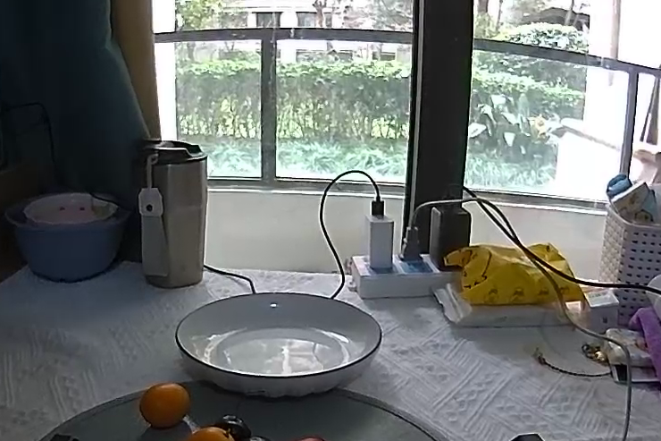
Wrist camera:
If the robot exchanged the positions of the power strip near (397, 273) and the steel tumbler near (173, 215), would the power strip near (397, 273) appear on the right or left of the steel tumbler near (173, 215)? Answer in JSON. -> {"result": "left"}
To narrow the gap between the power strip near (397, 273) and the steel tumbler near (173, 215) by nudging only the steel tumbler near (173, 215), which side of the steel tumbler near (173, 215) do you touch, right or left, in the camera's view? Answer in JSON. -> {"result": "left"}
A gripper starting at the camera moves straight at a fixed speed. Which of the steel tumbler near (173, 215) or the orange near (164, 404) takes less time to reach? Answer in JSON. -> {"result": "the orange"}
Should a rope on the orange near (164, 404) be pulled rightwards to centre it in the frame? Answer in JSON. -> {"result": "yes"}
From which side should air be blown at the white basket near (648, 246) to move it toward the photo's middle, right or left? Answer in JSON. -> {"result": "right"}
